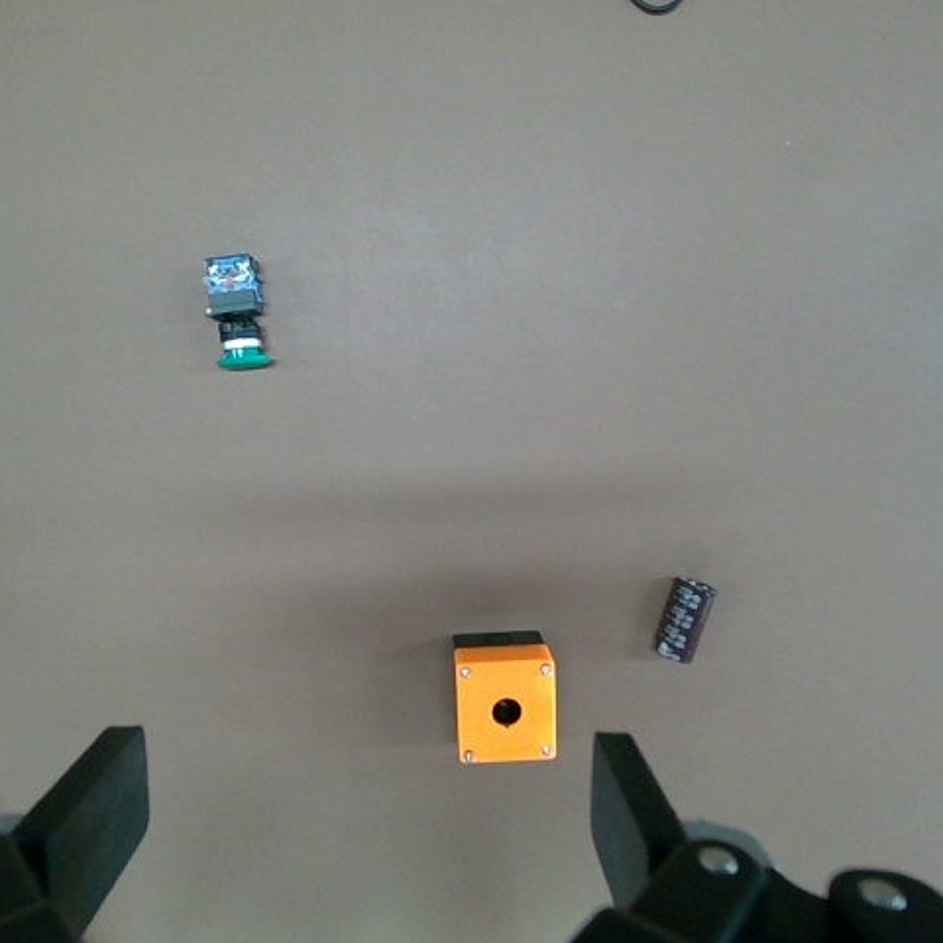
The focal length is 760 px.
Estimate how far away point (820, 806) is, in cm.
64.5
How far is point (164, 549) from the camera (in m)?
0.60
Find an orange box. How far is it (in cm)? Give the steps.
Pixel: (503, 668)
Edges: (503, 633), (507, 760)
Span in the image = √((507 - 503)² + (760 - 633)²) = 127 px
Physical span ≈ 9.6 cm
Depth = focal length × physical span / span in the image = 760 × 9.6 / 127 = 57.4 cm
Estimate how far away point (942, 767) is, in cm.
64.1
